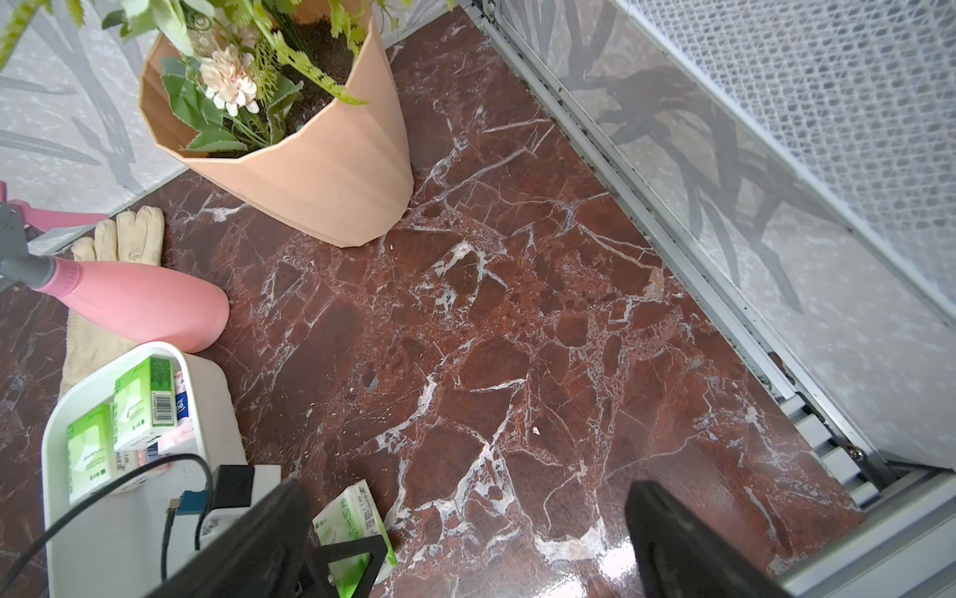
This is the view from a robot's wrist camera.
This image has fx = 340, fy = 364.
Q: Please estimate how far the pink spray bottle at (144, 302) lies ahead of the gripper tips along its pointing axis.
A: 23.5 cm
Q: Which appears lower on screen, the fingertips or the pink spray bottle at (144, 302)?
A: the fingertips
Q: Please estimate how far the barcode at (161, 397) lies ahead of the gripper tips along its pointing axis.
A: 20.2 cm
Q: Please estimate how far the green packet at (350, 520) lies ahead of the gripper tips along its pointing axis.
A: 12.9 cm
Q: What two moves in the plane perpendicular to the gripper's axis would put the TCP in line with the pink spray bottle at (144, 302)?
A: left 32.6 cm, then down 6.3 cm
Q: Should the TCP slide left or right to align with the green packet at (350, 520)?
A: left
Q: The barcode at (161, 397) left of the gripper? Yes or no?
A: yes
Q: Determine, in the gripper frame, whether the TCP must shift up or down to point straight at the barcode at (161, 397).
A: down
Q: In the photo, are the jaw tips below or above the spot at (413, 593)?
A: above
